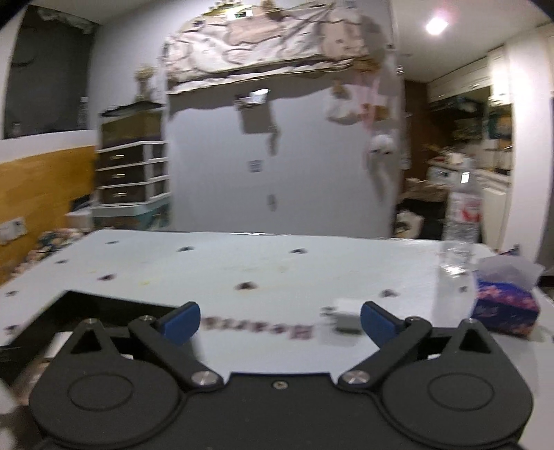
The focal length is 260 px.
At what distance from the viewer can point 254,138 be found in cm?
109.2

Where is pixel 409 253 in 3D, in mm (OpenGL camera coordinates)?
(275, -29, -515)

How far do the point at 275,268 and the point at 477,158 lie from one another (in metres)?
2.886

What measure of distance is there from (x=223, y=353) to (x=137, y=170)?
3.344ft

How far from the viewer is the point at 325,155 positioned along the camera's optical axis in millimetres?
1077

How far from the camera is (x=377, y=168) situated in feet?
3.476

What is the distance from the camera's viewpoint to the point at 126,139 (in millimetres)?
963

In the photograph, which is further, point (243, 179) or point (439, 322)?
point (243, 179)

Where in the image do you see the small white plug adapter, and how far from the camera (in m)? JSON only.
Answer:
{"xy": [348, 316], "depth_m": 0.295}

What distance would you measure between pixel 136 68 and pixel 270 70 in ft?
2.497

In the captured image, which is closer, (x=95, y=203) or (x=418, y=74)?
(x=95, y=203)

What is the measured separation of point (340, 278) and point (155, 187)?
1.005 metres

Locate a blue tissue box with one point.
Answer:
[505, 308]

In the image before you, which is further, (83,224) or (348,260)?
(83,224)

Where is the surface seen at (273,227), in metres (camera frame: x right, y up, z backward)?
(-0.044, 0.058, -1.213)

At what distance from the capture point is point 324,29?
0.842 m

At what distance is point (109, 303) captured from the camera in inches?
9.66

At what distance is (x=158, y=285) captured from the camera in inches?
15.87

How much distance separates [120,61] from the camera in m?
0.981
